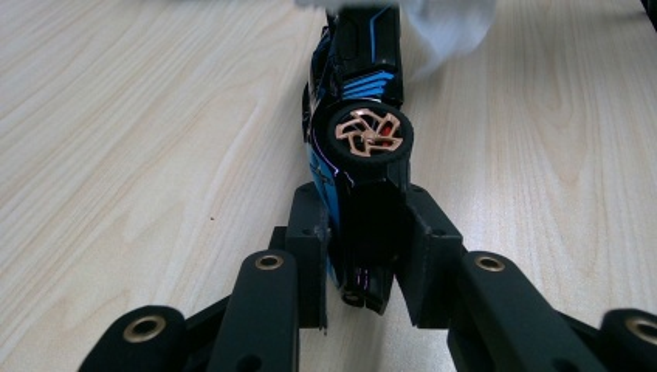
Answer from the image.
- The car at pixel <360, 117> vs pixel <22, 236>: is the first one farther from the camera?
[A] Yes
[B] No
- B
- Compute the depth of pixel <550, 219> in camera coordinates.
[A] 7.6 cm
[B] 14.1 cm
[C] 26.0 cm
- B
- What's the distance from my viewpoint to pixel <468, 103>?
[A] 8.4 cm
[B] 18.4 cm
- B
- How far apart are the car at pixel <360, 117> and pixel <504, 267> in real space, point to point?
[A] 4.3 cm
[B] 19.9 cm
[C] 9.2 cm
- A
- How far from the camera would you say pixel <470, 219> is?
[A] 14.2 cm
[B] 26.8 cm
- A
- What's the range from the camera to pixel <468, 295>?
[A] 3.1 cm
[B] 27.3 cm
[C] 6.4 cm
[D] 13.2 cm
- C
